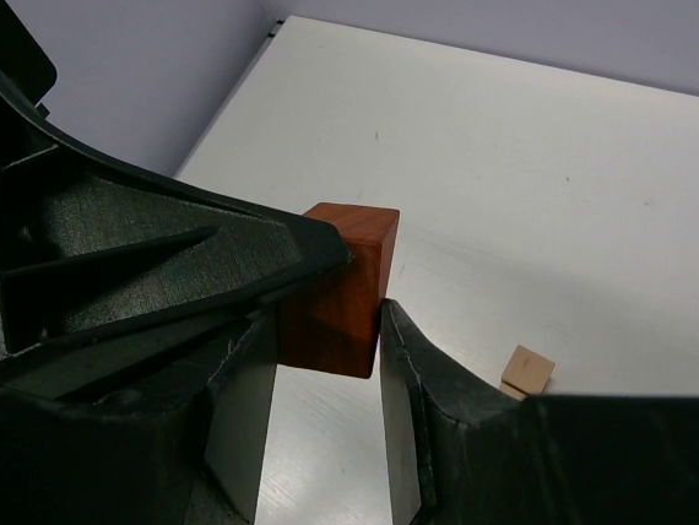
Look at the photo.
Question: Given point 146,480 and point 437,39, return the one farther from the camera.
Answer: point 437,39

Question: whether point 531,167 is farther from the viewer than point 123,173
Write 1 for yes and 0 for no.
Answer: 1

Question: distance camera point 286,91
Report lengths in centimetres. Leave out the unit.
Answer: 70.8

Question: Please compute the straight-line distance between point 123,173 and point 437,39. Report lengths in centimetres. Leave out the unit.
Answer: 62.5

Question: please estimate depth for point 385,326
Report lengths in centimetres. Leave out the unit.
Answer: 12.3

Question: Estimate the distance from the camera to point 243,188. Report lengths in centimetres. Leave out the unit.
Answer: 66.0

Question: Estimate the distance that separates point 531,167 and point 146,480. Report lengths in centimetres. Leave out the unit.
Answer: 56.4

